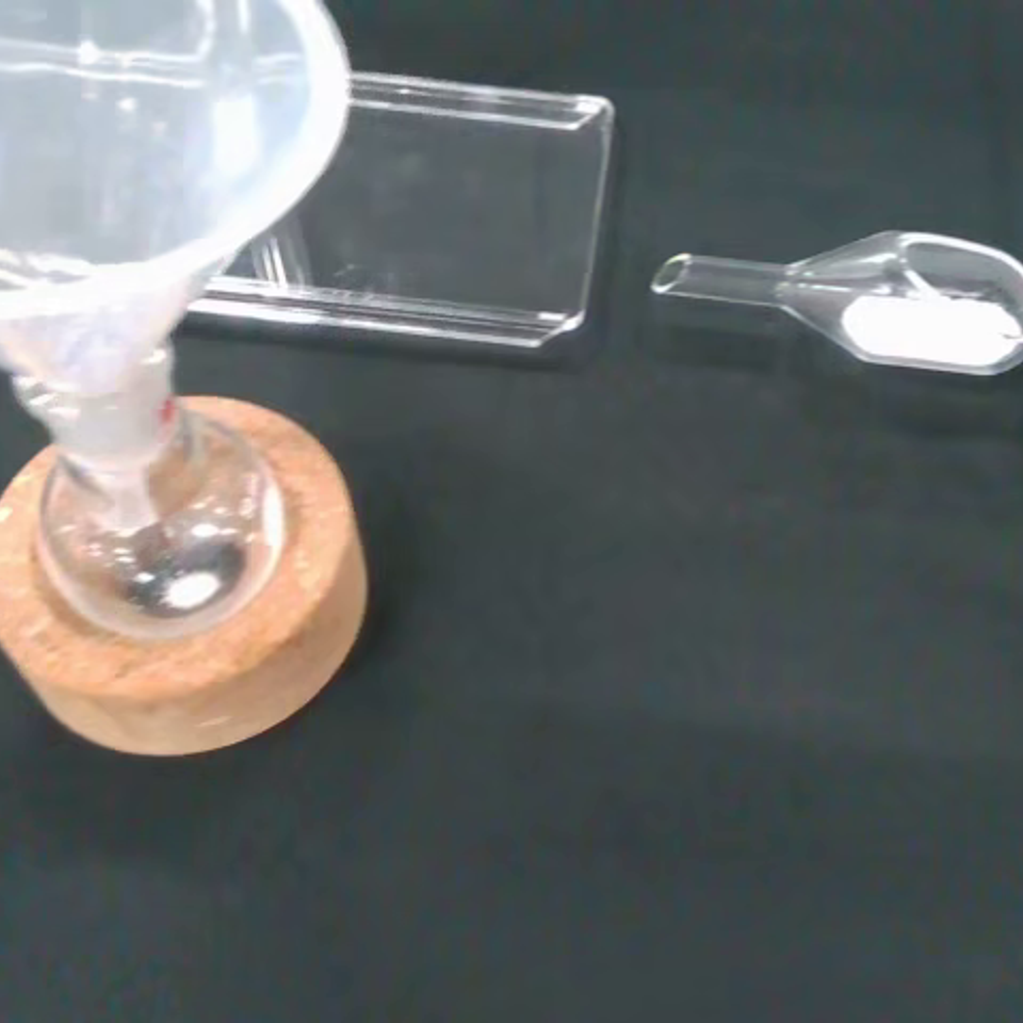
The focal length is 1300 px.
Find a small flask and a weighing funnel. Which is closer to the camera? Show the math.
Small flask: at (145, 533), depth ≈ 26.3 cm
Weighing funnel: at (911, 303), depth ≈ 36.5 cm
Comparison: 26.3 < 36.5
Answer: small flask
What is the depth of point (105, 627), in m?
0.270
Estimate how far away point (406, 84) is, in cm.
42.3
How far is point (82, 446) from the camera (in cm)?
24.1
